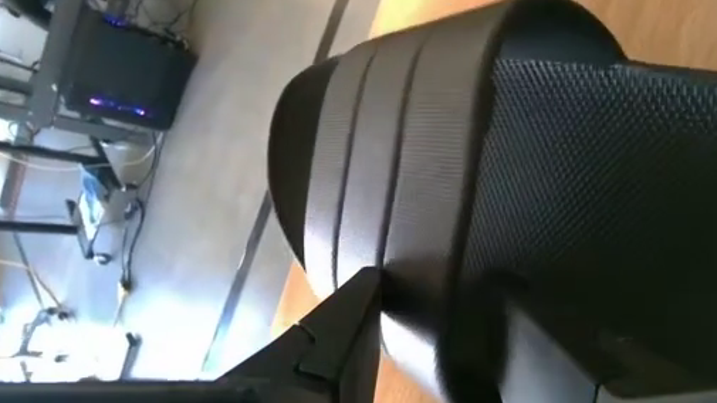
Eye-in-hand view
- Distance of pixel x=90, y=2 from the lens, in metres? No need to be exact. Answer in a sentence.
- Pixel x=90, y=2 is at a depth of 2.6 metres.
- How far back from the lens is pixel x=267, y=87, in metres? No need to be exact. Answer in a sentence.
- Seen from the camera, pixel x=267, y=87 lies at a depth of 2.2 metres.
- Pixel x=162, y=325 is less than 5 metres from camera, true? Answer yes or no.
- yes
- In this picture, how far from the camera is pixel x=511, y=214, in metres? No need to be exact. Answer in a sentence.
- The camera's distance to pixel x=511, y=214 comes out to 0.1 metres.
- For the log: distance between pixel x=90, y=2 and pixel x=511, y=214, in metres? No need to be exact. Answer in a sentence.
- The actual distance between pixel x=90, y=2 and pixel x=511, y=214 is close to 3.1 metres.
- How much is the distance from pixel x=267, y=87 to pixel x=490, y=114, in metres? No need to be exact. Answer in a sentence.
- Pixel x=267, y=87 and pixel x=490, y=114 are 2.2 metres apart.
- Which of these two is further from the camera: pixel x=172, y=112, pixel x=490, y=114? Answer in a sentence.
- Comparing how far pixel x=172, y=112 and pixel x=490, y=114 are from the camera, the farther is pixel x=172, y=112.
